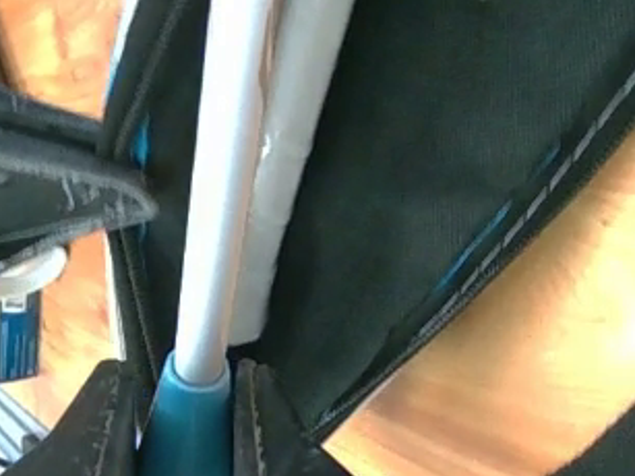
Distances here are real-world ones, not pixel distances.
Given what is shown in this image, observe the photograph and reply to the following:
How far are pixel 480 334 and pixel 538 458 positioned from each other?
0.037 m

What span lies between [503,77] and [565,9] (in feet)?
0.074

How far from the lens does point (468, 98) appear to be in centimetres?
23.9

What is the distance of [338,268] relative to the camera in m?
0.275

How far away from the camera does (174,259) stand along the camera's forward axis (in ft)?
0.727

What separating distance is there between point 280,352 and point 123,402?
6.76 inches

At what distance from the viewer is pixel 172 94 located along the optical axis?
19.1 centimetres

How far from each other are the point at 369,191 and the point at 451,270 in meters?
0.036

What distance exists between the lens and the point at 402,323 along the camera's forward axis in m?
0.261

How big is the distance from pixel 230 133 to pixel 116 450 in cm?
3.9

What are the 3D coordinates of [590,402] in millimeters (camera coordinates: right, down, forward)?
(67, 41, 232)

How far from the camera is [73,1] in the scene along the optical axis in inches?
19.38

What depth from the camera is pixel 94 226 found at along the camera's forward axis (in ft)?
0.705

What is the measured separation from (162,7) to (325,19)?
61mm

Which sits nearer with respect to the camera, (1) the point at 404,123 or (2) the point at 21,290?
(1) the point at 404,123

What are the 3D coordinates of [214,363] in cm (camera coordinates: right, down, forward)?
(-1.4, 1.7, 11.7)

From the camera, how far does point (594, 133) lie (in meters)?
0.215

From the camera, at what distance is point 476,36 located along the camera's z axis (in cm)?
23.4

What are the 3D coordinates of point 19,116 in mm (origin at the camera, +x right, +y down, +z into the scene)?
(-70, -29, 202)
